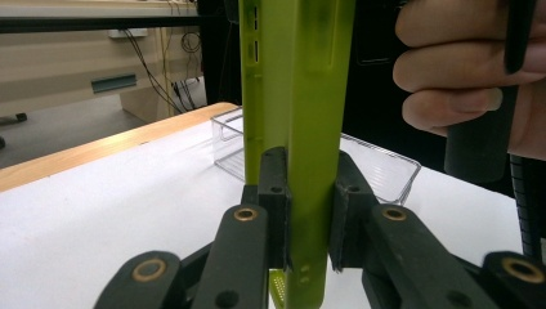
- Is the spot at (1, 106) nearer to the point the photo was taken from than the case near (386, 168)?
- No
